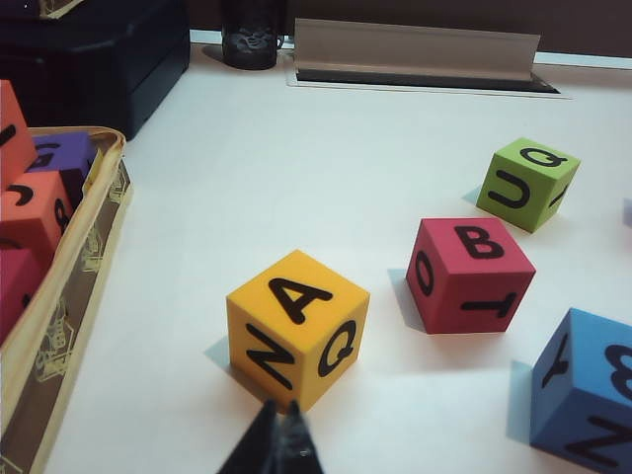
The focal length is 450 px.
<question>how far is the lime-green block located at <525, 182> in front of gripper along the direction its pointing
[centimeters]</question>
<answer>Roughly 26 cm.</answer>
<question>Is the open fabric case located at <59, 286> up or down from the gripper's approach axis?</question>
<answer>Down.</answer>
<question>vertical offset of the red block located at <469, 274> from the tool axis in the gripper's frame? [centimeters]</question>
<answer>Down 5 cm.</answer>
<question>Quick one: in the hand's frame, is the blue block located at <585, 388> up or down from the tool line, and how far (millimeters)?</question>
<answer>Down 66 mm.</answer>
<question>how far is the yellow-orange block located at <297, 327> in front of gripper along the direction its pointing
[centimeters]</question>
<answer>Roughly 9 cm.</answer>
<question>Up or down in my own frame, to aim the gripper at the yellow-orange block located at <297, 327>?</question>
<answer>Down.</answer>
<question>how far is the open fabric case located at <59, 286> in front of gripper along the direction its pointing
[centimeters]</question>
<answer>Roughly 11 cm.</answer>
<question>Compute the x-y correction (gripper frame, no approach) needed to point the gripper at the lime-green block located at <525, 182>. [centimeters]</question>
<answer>Right 16 cm, down 5 cm.</answer>
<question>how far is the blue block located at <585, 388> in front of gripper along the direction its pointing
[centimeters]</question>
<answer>Roughly 7 cm.</answer>
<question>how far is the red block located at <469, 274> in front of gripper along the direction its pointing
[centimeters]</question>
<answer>Roughly 14 cm.</answer>
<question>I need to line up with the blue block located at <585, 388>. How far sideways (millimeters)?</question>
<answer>Right 117 mm.</answer>
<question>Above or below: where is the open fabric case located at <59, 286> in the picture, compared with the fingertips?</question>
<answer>Above.</answer>
